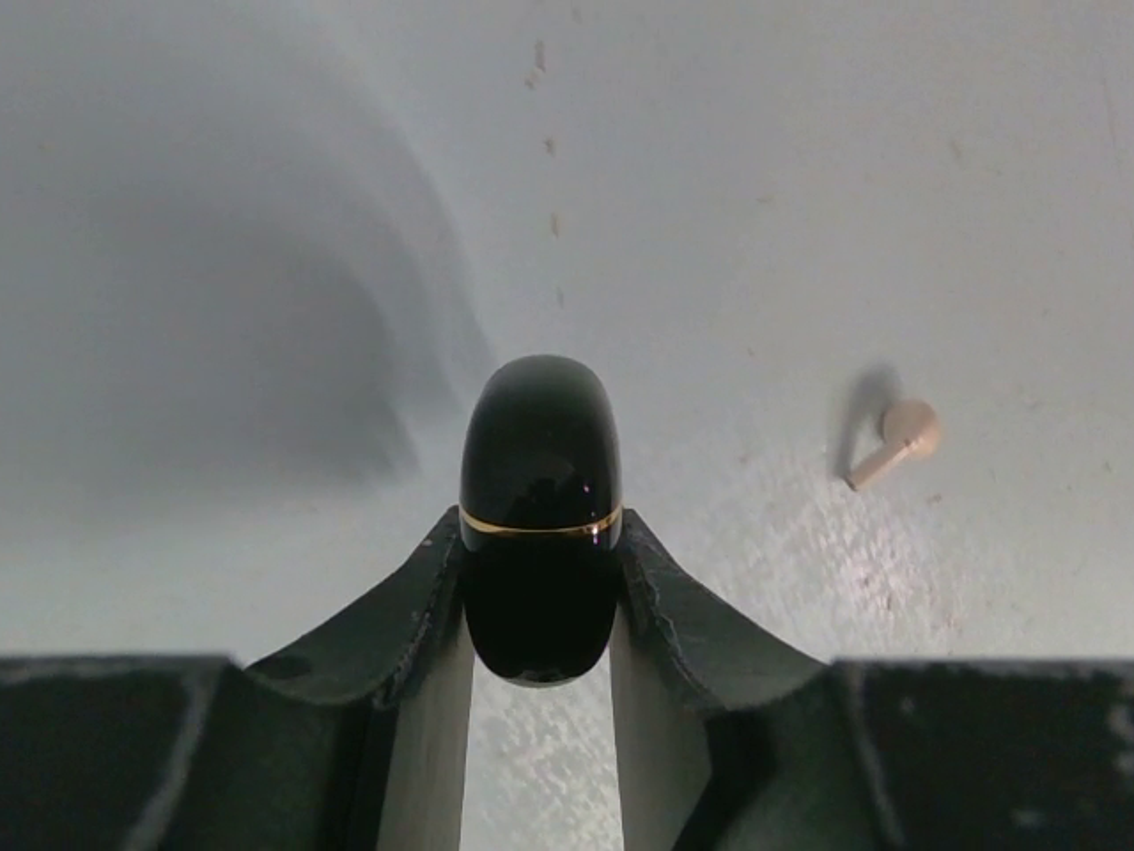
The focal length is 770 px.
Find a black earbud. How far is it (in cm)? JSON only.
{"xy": [543, 509], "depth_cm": 9.8}
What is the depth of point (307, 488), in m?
0.15
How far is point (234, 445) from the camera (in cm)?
13.7
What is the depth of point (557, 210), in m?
0.15
